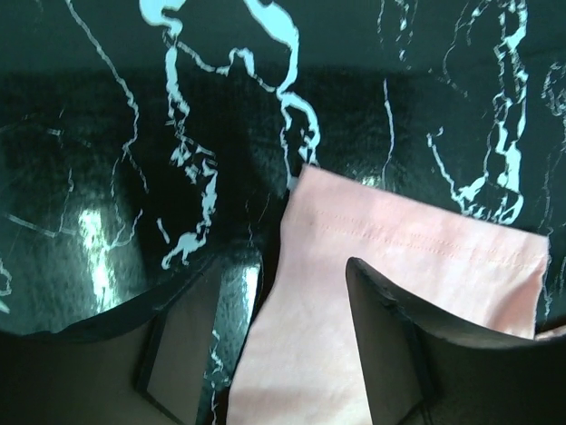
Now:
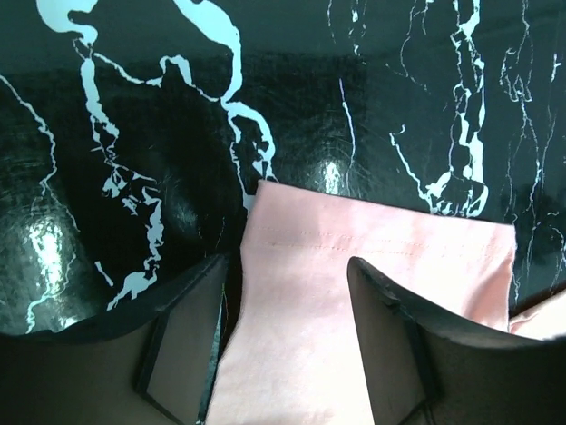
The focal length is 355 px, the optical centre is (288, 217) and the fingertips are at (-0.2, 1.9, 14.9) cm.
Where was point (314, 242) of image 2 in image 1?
[347, 227]
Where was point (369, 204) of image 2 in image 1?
[402, 199]
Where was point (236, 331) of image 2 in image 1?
[268, 299]
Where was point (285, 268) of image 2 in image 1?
[318, 247]
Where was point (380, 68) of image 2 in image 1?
[423, 73]
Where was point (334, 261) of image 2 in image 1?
[364, 248]
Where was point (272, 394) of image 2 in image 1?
[295, 366]
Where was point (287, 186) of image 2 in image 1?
[328, 173]
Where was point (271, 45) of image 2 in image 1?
[325, 46]
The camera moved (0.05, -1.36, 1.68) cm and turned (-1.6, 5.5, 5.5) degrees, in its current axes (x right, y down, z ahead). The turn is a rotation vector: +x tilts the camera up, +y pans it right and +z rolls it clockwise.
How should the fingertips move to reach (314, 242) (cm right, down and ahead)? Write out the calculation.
Match in image 1: (347, 227)
Lens distortion: small
Corrected for the turn = (347, 227) rotated by (1.6, -5.5, -5.5) degrees = (313, 213)
Disparity in y = 213 - 242 = -29 px
Pixels from centre = 213 - 217 = -4 px
Depth = (focal length * move down - pixels from centre * move ahead) / disparity = (355 * (-1.36) - (-4) * 1.68) / (-29) = (-482.8 - (-6.72)) / (-29) = -476.08 / (-29) = 16.4 cm
Right of the camera = (x - centre x) * depth / focal length = (314 - 288) * 16.4 / 355 = 1.2 cm
Down from the camera = (y - centre y) * depth / focal length = (242 - 217) * 16.4 / 355 = 1.2 cm
Offset = (right, down, depth) - fingertips = (1.2, 1.2, 16.4) - (-0.2, 1.9, 14.9) = (1.4, -0.7, 1.5) cm
Would the fingertips close on that exact spot? no
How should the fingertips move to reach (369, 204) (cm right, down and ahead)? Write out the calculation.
Match in image 1: (402, 199)
Lens distortion: small
Corrected for the turn = (402, 199) rotated by (1.6, -5.5, -5.5) degrees = (363, 181)
Disparity in y = 181 - 204 = -23 px
Pixels from centre = 181 - 217 = -36 px
Depth = (focal length * move down - pixels from centre * move ahead) / disparity = (355 * (-1.36) - (-36) * 1.68) / (-23) = (-482.8 - (-60.48)) / (-23) = -422.32 / (-23) = 18.4 cm
Right of the camera = (x - centre x) * depth / focal length = (369 - 288) * 18.4 / 355 = 4.2 cm
Down from the camera = (y - centre y) * depth / focal length = (204 - 217) * 18.4 / 355 = -0.7 cm
Offset = (right, down, depth) - fingertips = (4.2, -0.7, 18.4) - (-0.2, 1.9, 14.9) = (4.4, -2.6, 3.5) cm
Would the fingertips close on that exact spot? no
